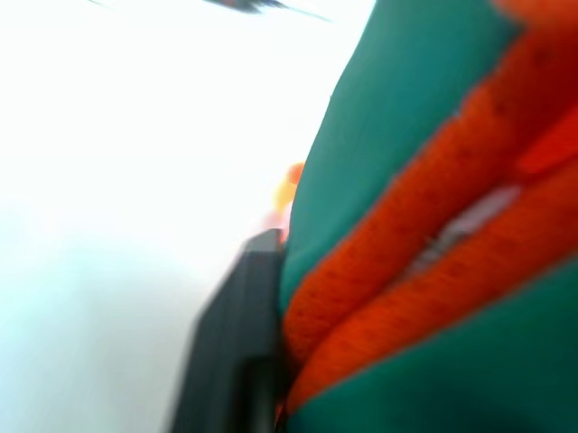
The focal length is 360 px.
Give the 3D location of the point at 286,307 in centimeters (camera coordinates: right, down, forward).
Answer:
(0.0, 1.6, 6.3)

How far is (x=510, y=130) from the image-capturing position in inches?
1.82

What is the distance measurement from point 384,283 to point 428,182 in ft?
0.06

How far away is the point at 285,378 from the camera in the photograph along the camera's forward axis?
0.06m

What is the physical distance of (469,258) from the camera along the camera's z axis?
0.05 m

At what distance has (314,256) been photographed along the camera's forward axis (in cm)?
6.0

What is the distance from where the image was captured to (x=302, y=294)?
60mm

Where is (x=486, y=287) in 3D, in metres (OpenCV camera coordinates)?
(0.028, 0.010, 0.049)

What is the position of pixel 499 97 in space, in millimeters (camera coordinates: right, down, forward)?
(28, -15, 45)

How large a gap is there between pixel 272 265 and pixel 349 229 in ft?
0.07

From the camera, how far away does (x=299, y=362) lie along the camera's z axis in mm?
62

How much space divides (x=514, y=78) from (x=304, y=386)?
0.05m

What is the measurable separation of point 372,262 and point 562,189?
0.087 ft

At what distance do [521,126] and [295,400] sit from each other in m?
0.05

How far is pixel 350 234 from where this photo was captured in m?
0.06

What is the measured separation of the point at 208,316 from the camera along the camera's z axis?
67 millimetres

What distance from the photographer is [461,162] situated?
4.9 centimetres
